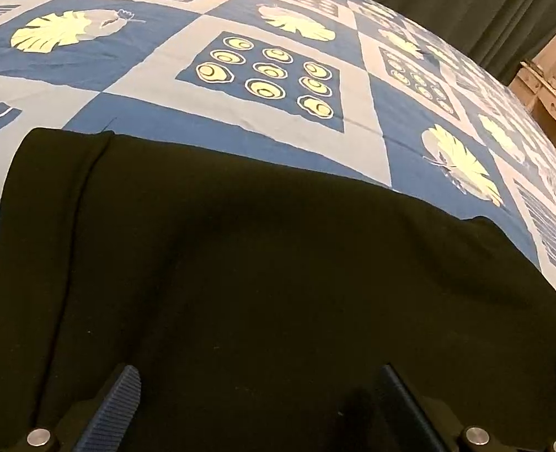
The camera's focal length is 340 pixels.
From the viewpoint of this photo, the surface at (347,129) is 27.5 centimetres away.
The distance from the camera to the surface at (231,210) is 14.5 centimetres.
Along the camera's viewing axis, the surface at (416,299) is 16.1 centimetres out.
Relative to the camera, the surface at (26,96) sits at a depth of 17.9 centimetres.
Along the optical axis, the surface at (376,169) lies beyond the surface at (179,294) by 13.2 centimetres.
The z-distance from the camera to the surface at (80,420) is 6.2 centimetres.
